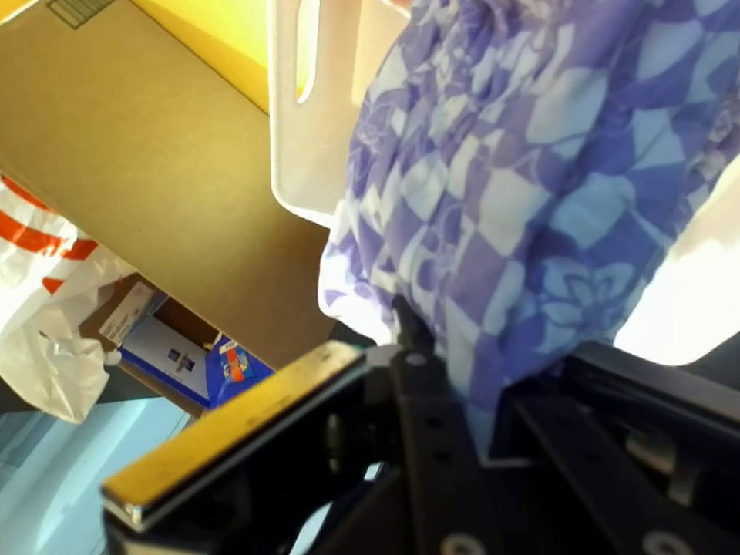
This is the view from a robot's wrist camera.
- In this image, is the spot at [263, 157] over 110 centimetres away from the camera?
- nope
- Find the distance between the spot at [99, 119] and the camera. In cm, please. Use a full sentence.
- In camera coordinates, the spot at [99, 119] has a depth of 57.5 centimetres.
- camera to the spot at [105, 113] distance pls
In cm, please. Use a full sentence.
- From the viewpoint of this photo, the spot at [105, 113] is 58.1 centimetres away.
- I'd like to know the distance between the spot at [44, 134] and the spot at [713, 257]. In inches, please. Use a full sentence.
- From the spot at [44, 134] to the spot at [713, 257] it is 24.8 inches.
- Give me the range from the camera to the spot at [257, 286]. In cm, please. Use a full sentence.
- The spot at [257, 286] appears at a camera distance of 61.7 centimetres.
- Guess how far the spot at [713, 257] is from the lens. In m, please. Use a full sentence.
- The depth of the spot at [713, 257] is 0.511 metres.
